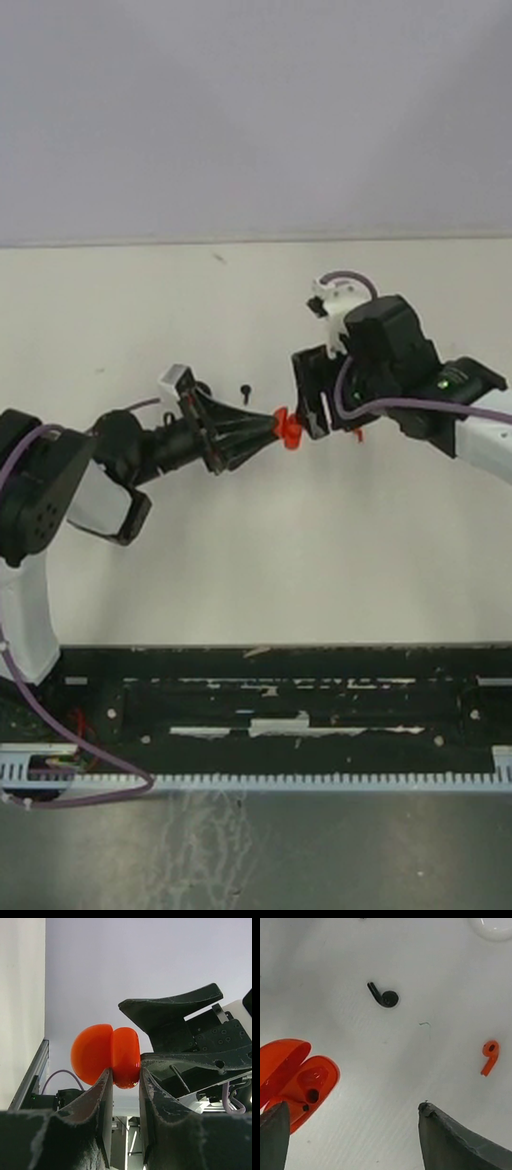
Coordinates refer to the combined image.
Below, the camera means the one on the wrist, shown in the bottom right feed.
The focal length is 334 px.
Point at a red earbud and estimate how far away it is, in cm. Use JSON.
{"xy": [489, 1056], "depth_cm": 29.0}
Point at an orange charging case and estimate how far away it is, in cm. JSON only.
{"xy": [288, 1079], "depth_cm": 16.7}
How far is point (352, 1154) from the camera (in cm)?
32.2
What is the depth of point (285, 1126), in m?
0.14
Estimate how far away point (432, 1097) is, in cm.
30.5
